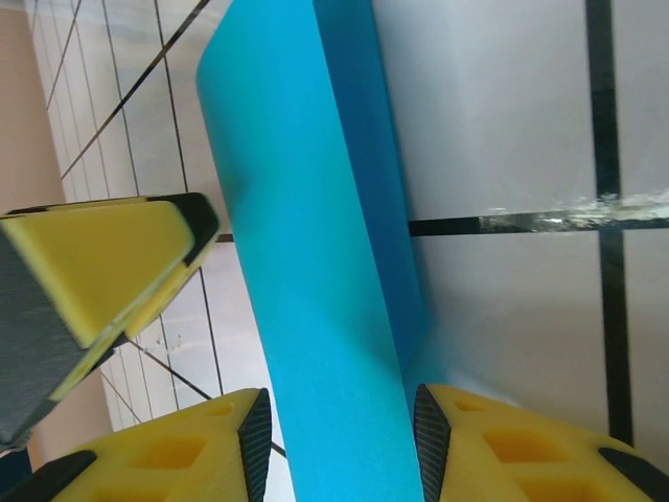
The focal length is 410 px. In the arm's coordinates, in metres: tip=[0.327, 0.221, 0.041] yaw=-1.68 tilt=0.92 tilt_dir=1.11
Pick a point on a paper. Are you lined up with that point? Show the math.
Paper: at (304, 241)
Spot straight below the gripper: (387, 387)
Error right in the image ≈ -0.030 m
Error up in the image ≈ 0.033 m
Image right, in the arm's axes = (cos(yaw), sin(yaw)) = (cos(-1.68), sin(-1.68)) = (-0.109, -0.994)
Image up, in the arm's axes = (-sin(yaw), cos(yaw)) = (0.994, -0.109)
Move = error right × image right + error up × image up = -0.030 × (-0.109, -0.994) + 0.033 × (0.994, -0.109) = (0.036, 0.026) m
Goal = tip + move = (0.327, 0.221) + (0.036, 0.026) = (0.363, 0.247) m
Length of the move = √(0.036² + 0.026²) = 0.044 m
Lined up (within 0.02 m)? 0.044 ≥ 0.02, so no
